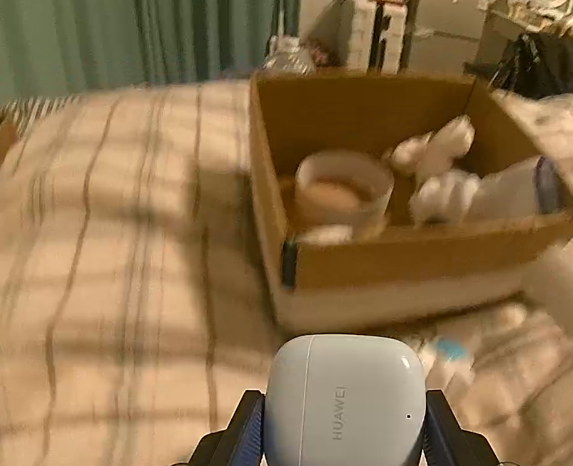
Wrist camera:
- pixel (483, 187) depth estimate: 11.1 inches.
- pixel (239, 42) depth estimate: 84.2 inches.
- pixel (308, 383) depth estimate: 4.0 inches.
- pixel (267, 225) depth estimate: 9.1 inches.
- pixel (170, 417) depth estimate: 6.6 inches.
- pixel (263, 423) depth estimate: 4.1 inches.
